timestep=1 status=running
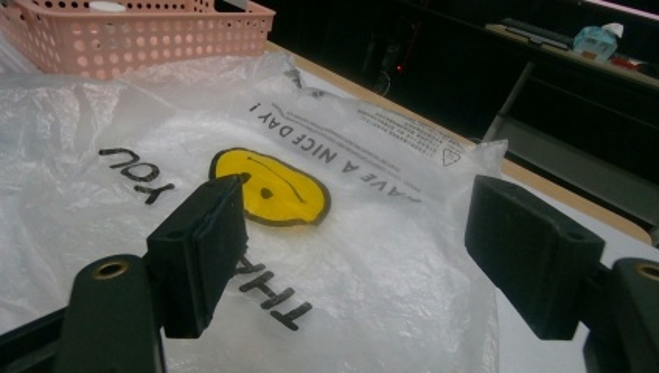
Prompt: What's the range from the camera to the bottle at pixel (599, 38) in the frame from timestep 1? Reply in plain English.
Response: Looks like 104.8cm.

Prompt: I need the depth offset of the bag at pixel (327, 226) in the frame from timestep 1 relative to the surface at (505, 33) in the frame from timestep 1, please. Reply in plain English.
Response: Estimated -82.0cm.

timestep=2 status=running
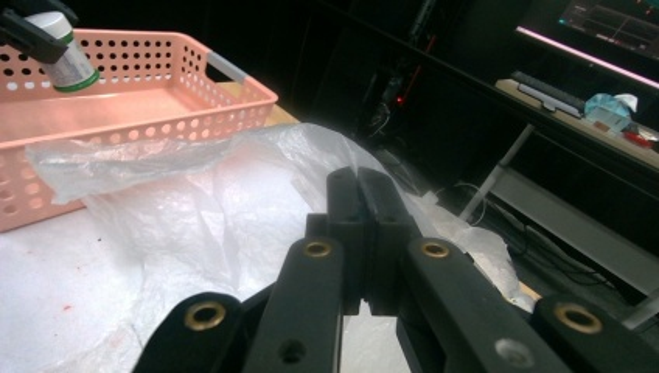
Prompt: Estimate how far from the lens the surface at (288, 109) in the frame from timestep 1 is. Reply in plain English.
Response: The surface at (288, 109) in the frame from timestep 1 sits about 36.9cm away.

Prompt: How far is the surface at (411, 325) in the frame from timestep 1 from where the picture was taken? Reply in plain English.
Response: Looks like 21.8cm.

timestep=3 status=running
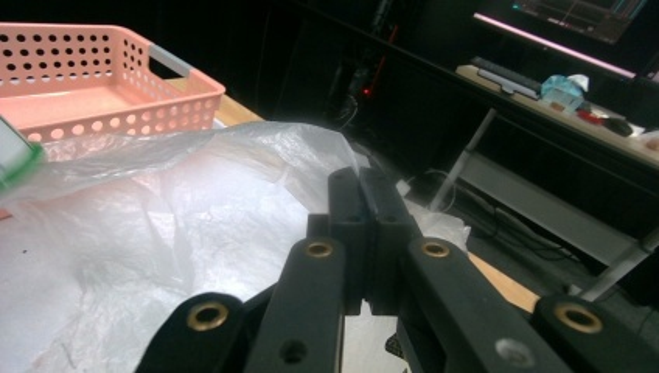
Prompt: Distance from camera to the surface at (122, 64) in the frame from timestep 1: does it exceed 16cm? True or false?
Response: True.

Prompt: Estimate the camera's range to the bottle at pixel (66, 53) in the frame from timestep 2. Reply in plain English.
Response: It's 27.6cm away.

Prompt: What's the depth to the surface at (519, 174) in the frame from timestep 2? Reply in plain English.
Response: I'd say 149.6cm.

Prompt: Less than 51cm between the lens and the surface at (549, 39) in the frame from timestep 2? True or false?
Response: False.

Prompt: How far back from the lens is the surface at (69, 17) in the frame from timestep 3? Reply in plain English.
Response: Its depth is about 100.6cm.

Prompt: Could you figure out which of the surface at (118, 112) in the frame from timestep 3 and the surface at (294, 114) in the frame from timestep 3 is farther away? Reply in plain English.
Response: The surface at (294, 114) in the frame from timestep 3, it's more distant.

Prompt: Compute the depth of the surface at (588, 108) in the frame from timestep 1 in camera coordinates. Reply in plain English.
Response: It's roughly 137.2cm from the lens.

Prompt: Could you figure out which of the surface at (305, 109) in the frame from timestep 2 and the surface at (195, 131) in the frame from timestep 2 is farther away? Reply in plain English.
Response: The surface at (305, 109) in the frame from timestep 2, by depth.

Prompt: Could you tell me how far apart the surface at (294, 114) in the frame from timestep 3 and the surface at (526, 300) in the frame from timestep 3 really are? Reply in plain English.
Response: ~137.7cm

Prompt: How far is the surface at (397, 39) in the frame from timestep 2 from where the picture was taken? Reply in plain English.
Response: Estimated at 109.1cm.

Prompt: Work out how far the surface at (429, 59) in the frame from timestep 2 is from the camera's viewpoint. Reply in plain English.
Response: That's 103.4cm.

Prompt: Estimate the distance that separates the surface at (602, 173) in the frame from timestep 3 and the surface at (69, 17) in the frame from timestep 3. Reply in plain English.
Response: 194.3cm or so.

